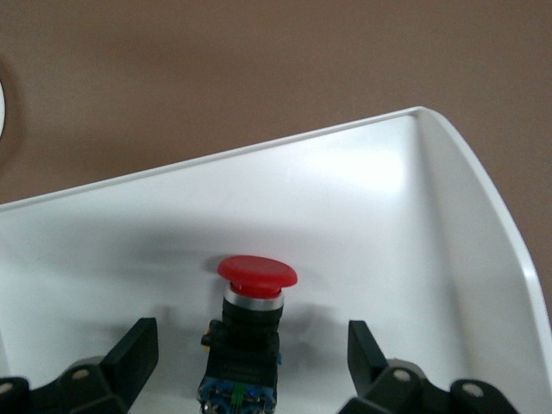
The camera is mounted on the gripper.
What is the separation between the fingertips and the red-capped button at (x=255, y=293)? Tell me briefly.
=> Measured from the fingertips, the red-capped button at (x=255, y=293) is 2 centimeters away.
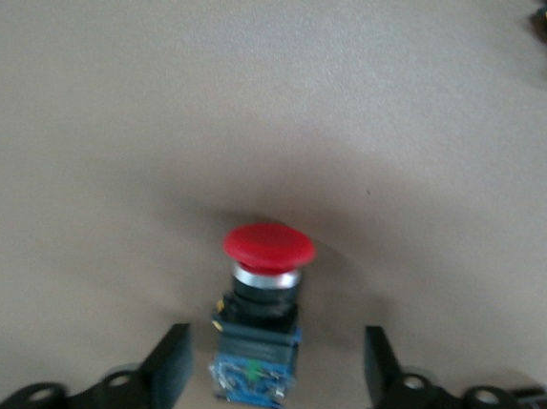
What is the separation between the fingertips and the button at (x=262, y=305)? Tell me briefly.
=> Measured from the fingertips, the button at (x=262, y=305) is 2 centimeters away.
